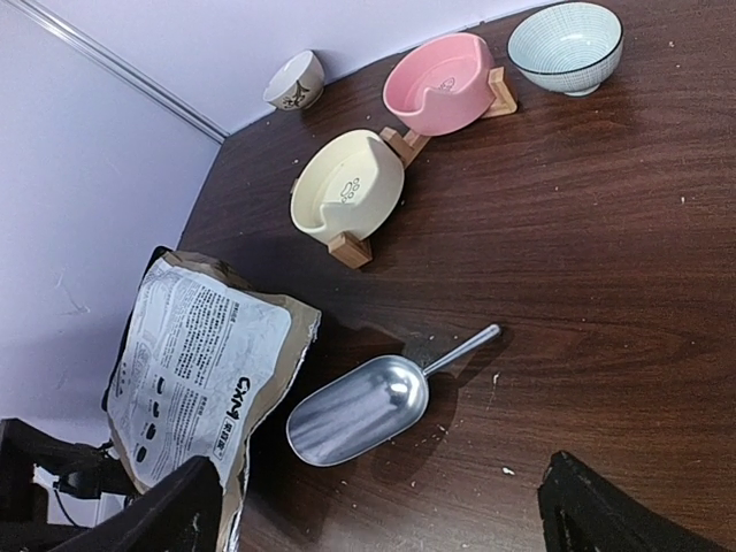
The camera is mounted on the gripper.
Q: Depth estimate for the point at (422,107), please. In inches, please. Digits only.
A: 13.6
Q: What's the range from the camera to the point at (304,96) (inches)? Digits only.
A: 23.3
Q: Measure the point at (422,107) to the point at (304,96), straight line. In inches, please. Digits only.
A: 12.8
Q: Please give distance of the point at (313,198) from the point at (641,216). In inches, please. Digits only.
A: 13.2
